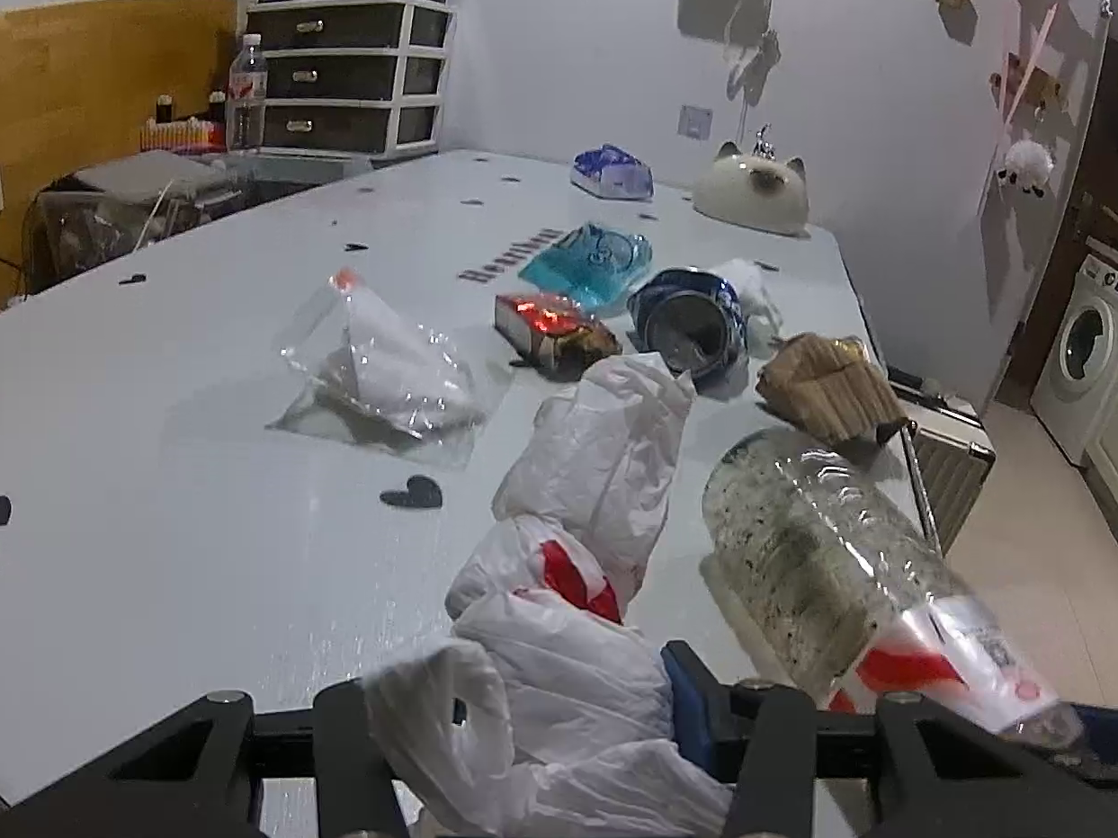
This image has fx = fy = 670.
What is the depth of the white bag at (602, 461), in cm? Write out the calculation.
Actual span ≈ 3.6 cm
Opposite edges: (535, 427), (668, 495)
Apparent span = √((668 - 535)² + (495 - 427)²) = 149 px
Depth = focal length · actual span / apparent span = 670 · 3.6 / 149 = 16.2 cm
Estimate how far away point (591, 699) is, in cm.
11.6
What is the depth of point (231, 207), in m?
0.891
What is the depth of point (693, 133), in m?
1.024
